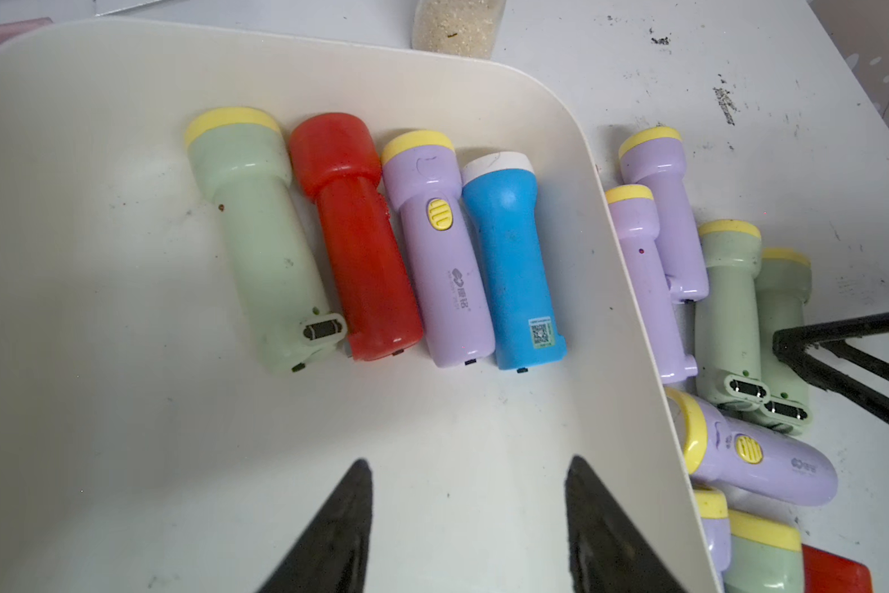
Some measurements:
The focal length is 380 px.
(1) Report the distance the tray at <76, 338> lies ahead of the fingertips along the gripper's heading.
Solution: Approximately 0.075 meters.
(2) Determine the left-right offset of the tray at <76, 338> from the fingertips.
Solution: Something like 0.177 meters to the left.
